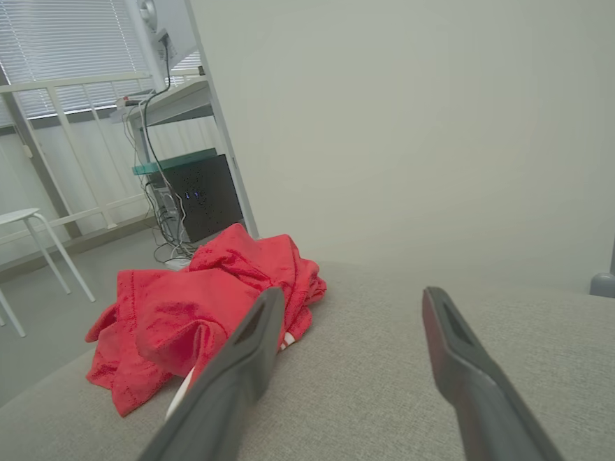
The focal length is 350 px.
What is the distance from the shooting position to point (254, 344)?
0.271 ft

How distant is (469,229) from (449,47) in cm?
33.9

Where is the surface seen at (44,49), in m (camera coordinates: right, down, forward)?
(-1.686, -1.161, 2.458)

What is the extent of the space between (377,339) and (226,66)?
3.109ft

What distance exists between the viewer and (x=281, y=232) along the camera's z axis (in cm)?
113.1

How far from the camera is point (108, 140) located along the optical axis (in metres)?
2.871

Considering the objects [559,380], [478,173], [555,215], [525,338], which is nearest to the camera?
[559,380]

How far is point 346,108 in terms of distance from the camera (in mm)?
800

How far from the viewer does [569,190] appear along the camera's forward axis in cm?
54.3

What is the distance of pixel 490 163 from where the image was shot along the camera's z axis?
2.037ft

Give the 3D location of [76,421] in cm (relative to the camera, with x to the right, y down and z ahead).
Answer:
(-21.4, 17.7, 32.0)

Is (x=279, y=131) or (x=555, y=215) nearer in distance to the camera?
(x=555, y=215)

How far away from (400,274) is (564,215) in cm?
34.8

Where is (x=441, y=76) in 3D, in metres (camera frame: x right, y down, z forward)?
(0.246, -0.283, 0.636)

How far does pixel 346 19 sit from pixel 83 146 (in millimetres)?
2698

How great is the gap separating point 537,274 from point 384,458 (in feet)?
1.931

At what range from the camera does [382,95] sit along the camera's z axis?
0.729m

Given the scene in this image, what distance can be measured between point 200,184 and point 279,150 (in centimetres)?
154.4

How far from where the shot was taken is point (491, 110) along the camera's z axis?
0.593m

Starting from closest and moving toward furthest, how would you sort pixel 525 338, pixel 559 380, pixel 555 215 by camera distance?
pixel 559 380
pixel 525 338
pixel 555 215

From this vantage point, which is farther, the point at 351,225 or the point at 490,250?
the point at 351,225

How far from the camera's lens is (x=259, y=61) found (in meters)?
0.934

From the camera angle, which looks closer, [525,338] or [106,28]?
[525,338]
